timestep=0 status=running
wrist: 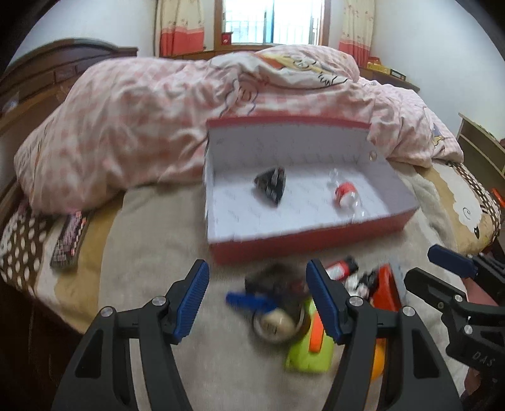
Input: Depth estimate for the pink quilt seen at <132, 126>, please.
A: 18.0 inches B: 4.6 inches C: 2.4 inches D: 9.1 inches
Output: D
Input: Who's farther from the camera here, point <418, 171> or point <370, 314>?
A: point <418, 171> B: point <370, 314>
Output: A
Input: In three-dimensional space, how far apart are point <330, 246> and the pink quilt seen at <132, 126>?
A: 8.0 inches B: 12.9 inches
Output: B
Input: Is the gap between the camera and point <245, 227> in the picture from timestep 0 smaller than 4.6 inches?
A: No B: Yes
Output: A
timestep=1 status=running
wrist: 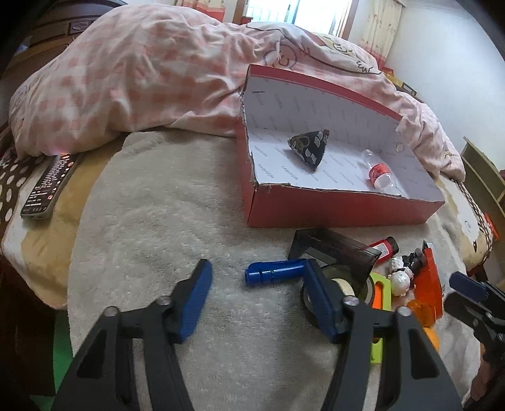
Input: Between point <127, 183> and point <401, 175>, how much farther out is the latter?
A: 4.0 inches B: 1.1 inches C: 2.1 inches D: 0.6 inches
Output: A
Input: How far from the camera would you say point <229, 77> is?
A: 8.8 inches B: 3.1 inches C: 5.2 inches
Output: A
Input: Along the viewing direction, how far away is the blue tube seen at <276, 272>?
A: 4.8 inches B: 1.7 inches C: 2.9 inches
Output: A
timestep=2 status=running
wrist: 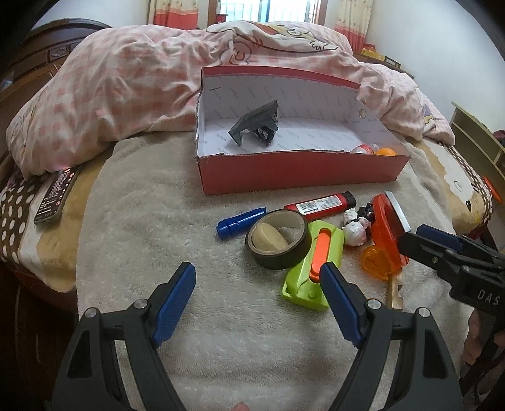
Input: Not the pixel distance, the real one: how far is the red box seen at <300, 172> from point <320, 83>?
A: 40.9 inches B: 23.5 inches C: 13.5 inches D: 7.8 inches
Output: D
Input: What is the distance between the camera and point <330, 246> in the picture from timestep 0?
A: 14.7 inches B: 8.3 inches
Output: B
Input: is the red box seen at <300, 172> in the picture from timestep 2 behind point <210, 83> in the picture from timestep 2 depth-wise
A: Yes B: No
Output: B
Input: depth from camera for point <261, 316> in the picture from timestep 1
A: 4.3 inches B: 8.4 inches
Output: A
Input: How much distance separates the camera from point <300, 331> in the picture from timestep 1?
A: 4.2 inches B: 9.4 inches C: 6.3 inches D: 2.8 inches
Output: A
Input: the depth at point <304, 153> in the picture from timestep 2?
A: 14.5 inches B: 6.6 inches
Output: B
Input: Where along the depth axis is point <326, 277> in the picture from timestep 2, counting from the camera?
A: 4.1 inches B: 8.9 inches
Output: A
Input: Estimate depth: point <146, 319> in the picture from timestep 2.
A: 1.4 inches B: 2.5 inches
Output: B
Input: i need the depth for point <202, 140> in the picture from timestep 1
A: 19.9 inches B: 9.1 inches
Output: B
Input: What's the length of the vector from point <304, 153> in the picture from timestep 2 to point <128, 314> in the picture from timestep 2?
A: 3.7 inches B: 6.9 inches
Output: B
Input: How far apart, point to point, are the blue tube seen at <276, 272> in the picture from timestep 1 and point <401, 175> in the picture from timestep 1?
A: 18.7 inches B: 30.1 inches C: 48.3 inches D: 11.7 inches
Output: D
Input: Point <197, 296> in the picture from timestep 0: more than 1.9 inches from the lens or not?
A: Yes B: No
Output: A
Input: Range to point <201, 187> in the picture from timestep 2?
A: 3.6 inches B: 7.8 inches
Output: B
